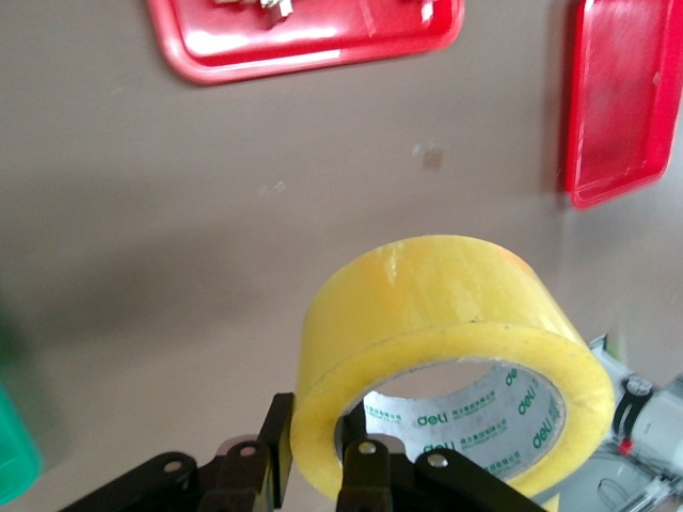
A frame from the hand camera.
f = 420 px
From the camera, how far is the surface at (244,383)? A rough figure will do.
around 54 cm
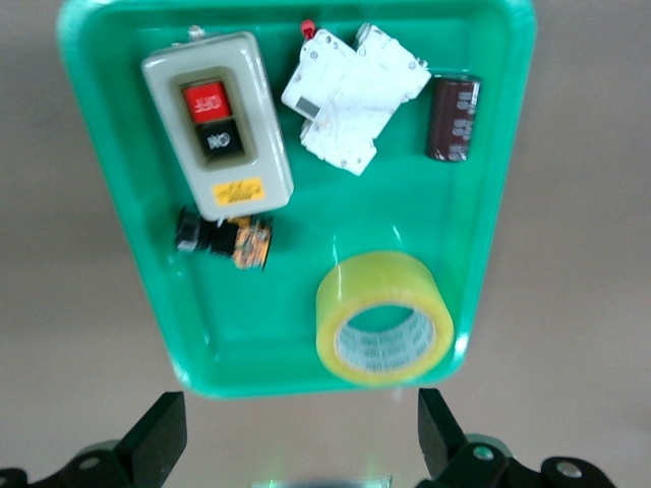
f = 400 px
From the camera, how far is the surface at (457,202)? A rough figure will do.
around 30 cm
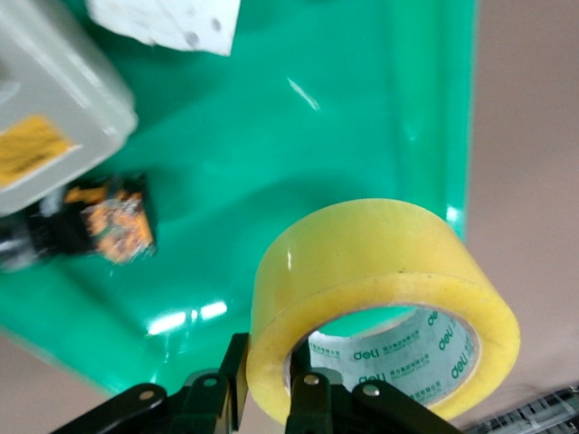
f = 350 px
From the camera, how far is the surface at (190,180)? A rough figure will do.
around 19 cm
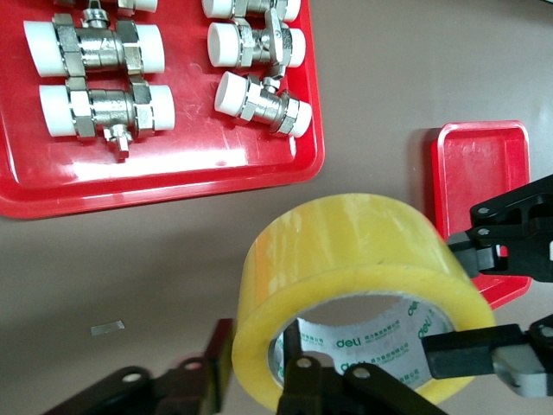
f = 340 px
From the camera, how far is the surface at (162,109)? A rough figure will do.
around 30 cm
